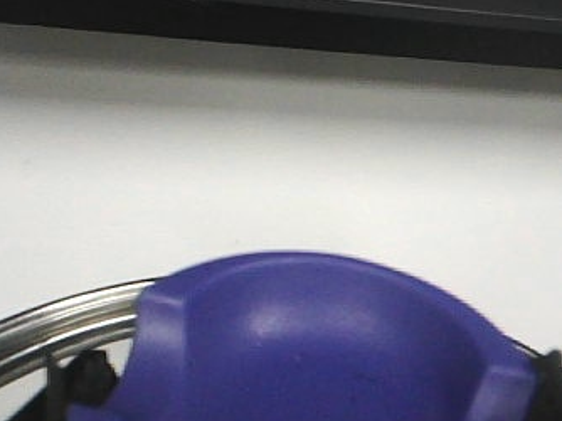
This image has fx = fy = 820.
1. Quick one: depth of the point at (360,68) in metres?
0.408 m
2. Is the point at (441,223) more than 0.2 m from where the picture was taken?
yes
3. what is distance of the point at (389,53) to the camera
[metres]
0.344 m
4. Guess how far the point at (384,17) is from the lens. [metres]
0.326 m
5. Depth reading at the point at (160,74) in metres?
0.386 m
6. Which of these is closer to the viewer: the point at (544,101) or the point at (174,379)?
the point at (174,379)
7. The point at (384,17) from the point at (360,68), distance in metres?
0.082 m
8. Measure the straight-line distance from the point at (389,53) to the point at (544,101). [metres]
0.135 m
